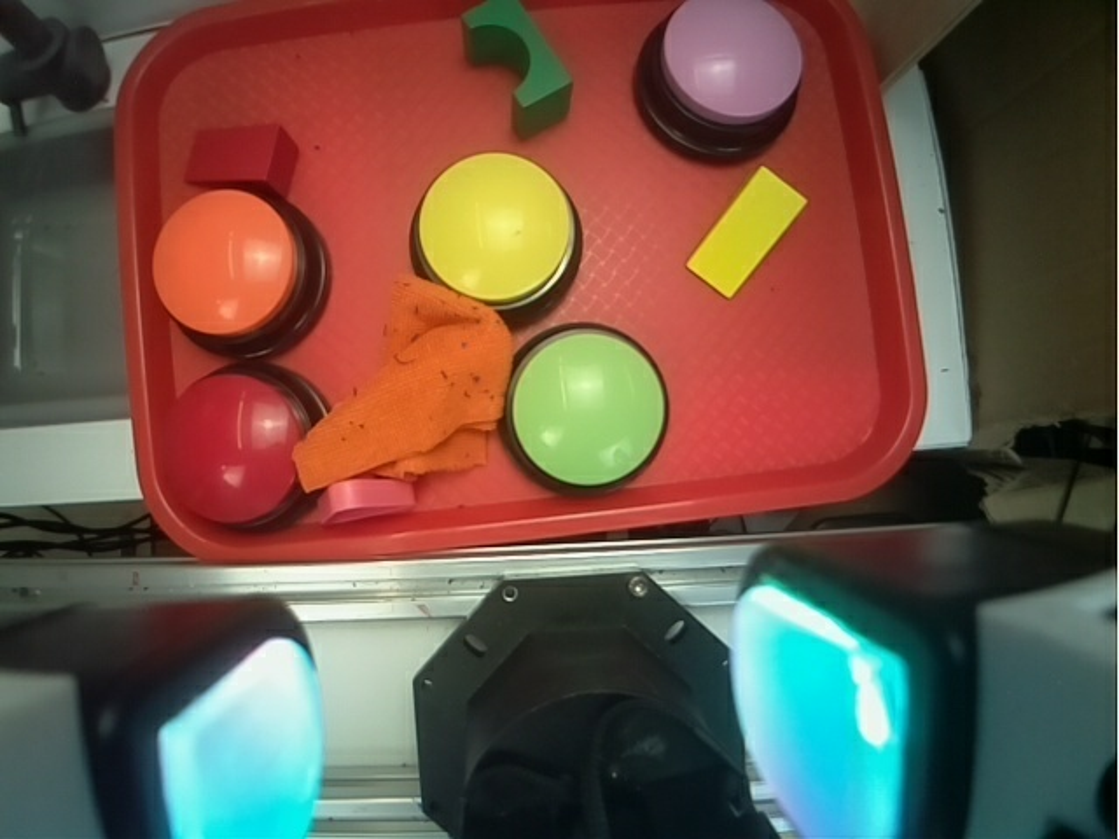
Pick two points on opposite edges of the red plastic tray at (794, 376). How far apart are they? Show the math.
Actual size ≈ 40.9 cm
Opposite edges: (125, 291), (905, 240)
Size in the image = sqrt((905 - 125)^2 + (291 - 240)^2) = 782 px
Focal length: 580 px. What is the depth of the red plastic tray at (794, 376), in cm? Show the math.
Distance from the camera = focal length * actual size / size in the image = 580 * 40.9 / 782 = 30.3 cm
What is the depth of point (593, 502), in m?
0.294
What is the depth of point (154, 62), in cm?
29.6
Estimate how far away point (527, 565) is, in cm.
28.2
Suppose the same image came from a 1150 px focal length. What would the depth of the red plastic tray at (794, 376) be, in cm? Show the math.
Distance from the camera = focal length * actual size / size in the image = 1150 * 40.9 / 782 = 60.1 cm
